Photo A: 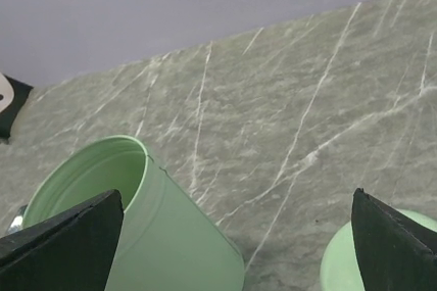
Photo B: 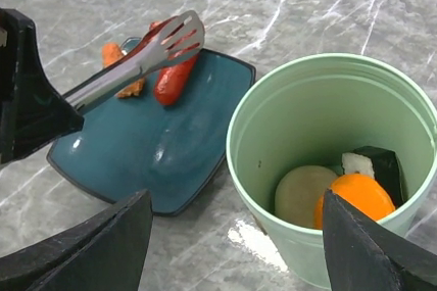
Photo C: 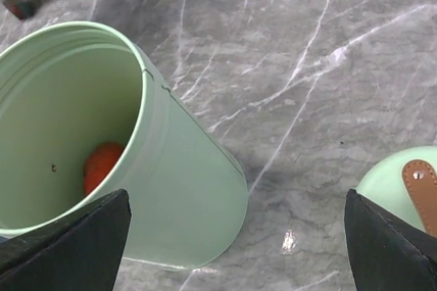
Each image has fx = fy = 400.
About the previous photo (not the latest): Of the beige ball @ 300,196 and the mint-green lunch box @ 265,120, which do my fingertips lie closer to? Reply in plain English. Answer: It would be the mint-green lunch box.
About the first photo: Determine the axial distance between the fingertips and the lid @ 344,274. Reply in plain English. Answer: 1.6 inches or so.
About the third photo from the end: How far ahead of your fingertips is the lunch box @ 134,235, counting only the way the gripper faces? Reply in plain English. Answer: About 1.6 inches.
